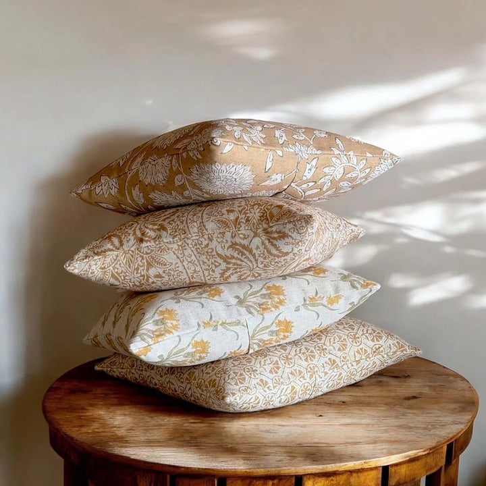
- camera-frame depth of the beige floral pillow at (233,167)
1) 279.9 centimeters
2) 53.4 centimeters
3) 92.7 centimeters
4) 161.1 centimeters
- 4)
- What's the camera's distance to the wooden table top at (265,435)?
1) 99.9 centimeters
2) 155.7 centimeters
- 2)
